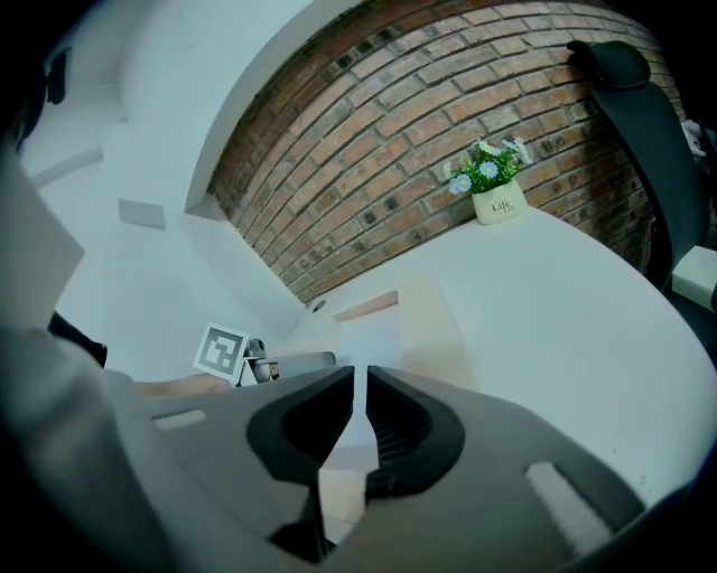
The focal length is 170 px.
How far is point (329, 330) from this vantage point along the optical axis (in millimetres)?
422

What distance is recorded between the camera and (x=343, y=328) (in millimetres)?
388

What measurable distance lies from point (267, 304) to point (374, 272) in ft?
1.554

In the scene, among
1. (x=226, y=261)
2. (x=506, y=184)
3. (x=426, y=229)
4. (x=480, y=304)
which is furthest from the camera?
(x=226, y=261)

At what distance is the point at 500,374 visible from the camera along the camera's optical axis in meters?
0.133

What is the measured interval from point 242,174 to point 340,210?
0.408m

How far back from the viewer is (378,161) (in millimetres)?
386

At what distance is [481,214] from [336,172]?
1.287 ft

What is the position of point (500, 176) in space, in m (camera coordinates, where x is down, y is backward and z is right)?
(-0.216, -0.249, 0.275)

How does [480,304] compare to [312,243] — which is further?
[312,243]

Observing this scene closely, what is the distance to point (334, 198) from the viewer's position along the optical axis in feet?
1.546

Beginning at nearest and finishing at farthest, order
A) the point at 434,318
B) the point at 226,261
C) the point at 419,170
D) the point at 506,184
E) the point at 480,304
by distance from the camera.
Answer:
the point at 434,318, the point at 480,304, the point at 506,184, the point at 419,170, the point at 226,261

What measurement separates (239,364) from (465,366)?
9.32 inches

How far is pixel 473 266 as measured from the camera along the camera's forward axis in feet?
0.907

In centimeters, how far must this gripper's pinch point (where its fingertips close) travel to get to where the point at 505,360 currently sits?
16.4

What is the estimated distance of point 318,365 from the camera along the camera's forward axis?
0.233m

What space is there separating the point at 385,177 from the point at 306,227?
1.001 ft

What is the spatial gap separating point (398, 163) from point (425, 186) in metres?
0.090

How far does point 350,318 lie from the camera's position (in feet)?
1.196

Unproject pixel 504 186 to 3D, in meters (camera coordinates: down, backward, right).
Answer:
(-0.200, -0.258, 0.291)

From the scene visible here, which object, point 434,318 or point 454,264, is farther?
point 454,264

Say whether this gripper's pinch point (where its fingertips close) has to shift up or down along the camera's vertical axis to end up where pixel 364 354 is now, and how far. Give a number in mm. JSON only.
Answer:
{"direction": "down", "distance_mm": 68}

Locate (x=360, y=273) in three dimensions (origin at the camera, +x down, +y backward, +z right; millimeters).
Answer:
(-37, -599, -8)

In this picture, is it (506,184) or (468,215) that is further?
(468,215)

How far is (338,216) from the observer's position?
500 millimetres

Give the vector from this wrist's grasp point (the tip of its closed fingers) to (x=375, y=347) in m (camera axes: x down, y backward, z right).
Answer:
(0.055, -0.169, 0.030)

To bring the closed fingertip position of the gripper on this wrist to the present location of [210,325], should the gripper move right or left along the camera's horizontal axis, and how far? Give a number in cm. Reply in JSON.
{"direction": "left", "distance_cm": 19.2}
